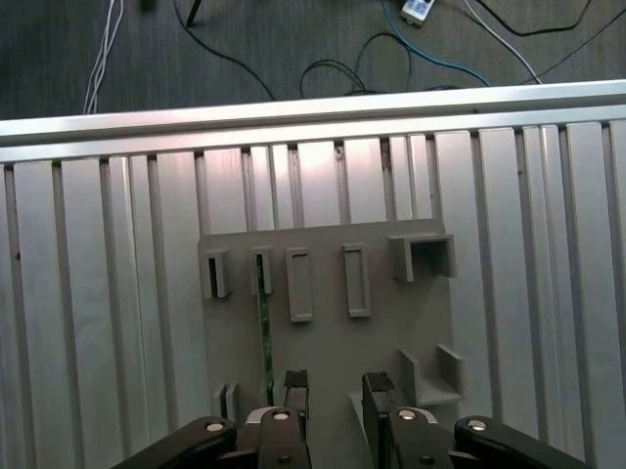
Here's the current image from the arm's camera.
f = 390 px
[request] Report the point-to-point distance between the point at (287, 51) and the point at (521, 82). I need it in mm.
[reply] 738 mm.
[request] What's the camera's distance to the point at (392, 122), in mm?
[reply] 333 mm.
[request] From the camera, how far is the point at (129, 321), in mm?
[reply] 324 mm.
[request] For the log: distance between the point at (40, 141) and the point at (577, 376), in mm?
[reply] 507 mm.
